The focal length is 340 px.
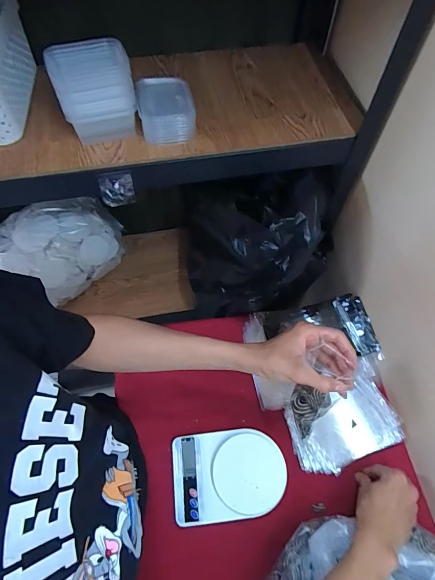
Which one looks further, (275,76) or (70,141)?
(275,76)

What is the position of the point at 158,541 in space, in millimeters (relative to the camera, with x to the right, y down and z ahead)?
(-90, 384, 522)

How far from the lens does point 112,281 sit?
1.008 metres

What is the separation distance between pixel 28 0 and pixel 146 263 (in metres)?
0.630

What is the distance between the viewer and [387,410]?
0.585m

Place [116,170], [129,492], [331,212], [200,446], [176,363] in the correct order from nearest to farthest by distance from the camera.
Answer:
[129,492] < [176,363] < [116,170] < [200,446] < [331,212]

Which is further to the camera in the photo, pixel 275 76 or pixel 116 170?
pixel 275 76

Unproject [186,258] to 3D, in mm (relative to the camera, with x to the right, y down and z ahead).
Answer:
(-93, -96, 1029)

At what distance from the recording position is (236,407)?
2.053 feet

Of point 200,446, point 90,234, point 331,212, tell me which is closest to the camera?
point 200,446

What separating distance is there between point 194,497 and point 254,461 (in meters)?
0.111

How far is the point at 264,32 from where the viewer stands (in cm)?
66.8

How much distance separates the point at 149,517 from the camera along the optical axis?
545 mm

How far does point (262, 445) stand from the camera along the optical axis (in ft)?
1.866

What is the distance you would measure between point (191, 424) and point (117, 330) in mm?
263

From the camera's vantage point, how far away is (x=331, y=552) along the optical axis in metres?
0.461

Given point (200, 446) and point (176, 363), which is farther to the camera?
point (200, 446)

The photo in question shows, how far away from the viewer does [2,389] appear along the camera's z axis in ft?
0.887

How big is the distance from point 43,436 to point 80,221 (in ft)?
2.144

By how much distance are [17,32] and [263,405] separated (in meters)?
0.760

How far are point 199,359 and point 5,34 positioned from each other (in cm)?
57.0

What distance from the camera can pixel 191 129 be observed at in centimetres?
53.4

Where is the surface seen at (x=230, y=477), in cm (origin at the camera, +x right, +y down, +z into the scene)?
(2.0, 30.3, 55.3)
